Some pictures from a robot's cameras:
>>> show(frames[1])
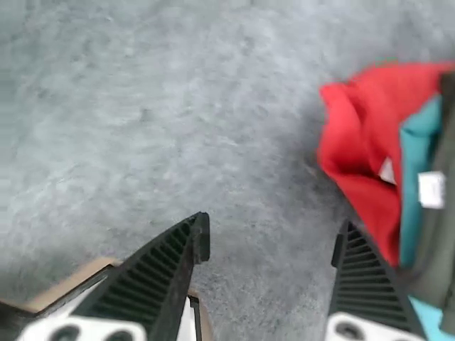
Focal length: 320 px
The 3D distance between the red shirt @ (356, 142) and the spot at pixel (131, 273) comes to 14.6 cm.
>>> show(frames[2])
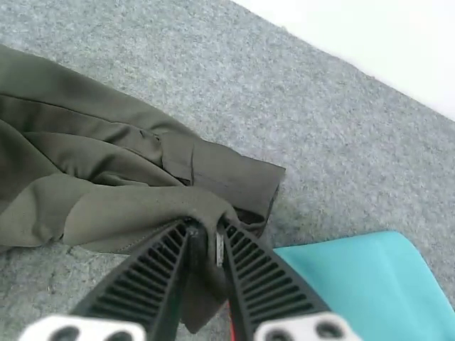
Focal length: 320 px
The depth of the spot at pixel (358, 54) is 44.6 cm.
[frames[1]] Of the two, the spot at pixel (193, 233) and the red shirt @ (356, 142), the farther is the red shirt @ (356, 142).
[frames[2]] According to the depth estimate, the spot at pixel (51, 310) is 25.4 cm from the camera.
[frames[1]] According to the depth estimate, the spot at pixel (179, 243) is 11.1 cm from the camera.
